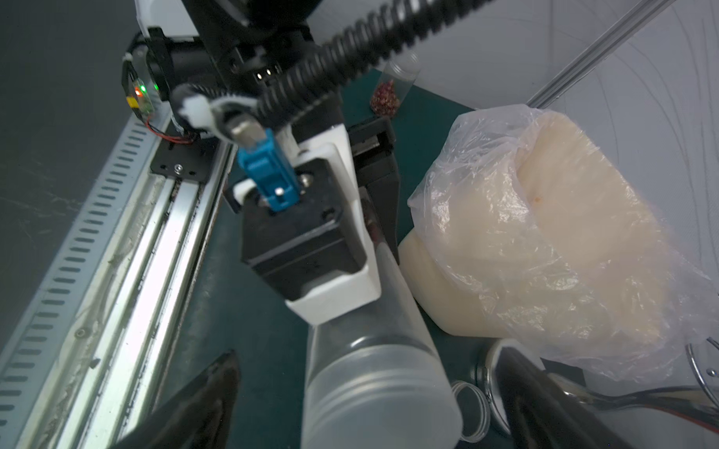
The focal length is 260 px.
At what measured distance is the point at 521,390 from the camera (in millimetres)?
85

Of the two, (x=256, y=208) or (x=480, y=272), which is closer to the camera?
(x=256, y=208)

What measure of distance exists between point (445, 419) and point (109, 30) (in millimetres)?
649

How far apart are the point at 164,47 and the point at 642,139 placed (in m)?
0.825

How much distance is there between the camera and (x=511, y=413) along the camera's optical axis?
0.093 meters

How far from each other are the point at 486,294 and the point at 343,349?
214mm

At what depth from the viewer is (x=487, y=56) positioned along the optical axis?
0.620 meters

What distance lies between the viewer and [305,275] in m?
0.078

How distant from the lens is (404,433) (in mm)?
87

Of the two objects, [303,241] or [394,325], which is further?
[394,325]

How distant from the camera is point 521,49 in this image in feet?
1.971

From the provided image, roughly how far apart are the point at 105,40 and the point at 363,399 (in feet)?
2.015

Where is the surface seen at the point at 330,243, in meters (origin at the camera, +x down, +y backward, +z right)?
(0.005, -0.072, -0.008)

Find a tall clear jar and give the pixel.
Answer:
(387, 312)

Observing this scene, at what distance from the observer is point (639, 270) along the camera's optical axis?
255mm

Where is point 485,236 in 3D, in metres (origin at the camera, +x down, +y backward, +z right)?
(0.010, -0.238, 0.115)

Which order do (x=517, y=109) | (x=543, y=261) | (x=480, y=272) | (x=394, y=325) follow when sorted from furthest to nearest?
(x=517, y=109)
(x=480, y=272)
(x=543, y=261)
(x=394, y=325)

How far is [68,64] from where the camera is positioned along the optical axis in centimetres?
38.3
